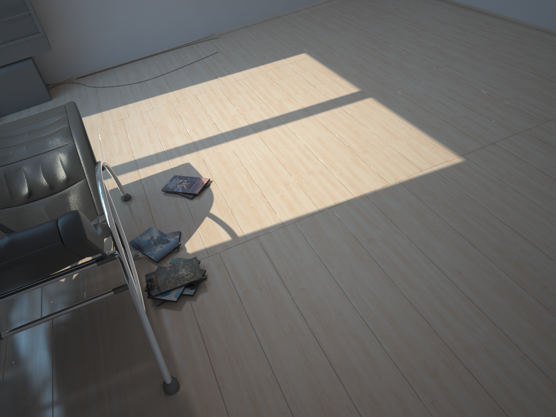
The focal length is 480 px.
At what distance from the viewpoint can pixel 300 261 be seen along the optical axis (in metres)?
2.72

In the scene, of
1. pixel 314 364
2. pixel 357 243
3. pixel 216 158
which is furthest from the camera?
pixel 216 158

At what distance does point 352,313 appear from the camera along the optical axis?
7.80 feet

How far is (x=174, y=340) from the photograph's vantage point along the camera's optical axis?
2.44 meters

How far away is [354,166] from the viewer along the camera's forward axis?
3365 millimetres

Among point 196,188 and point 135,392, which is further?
point 196,188

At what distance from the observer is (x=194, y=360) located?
2.33 metres

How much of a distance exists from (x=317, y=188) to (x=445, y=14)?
3.33 m

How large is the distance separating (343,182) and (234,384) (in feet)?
5.16

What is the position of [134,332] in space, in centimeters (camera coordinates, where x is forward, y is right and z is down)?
(253, -75, 65)

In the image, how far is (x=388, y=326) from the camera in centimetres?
228

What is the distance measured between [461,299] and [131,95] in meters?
4.04

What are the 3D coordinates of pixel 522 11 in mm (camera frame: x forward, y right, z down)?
(4702, 2383, -1927)

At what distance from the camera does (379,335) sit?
2.25 meters

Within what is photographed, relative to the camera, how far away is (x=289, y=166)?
351 centimetres

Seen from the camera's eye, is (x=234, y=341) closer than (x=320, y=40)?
Yes

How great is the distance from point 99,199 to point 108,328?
738 millimetres

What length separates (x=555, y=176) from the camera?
2908 millimetres

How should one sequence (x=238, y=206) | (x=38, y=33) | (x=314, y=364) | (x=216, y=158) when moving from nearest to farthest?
(x=314, y=364)
(x=238, y=206)
(x=216, y=158)
(x=38, y=33)

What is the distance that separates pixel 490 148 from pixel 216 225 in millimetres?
1901

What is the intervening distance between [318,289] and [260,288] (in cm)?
32

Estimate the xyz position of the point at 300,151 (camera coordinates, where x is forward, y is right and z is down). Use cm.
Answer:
(364, 17, -43)

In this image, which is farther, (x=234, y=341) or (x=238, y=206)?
(x=238, y=206)
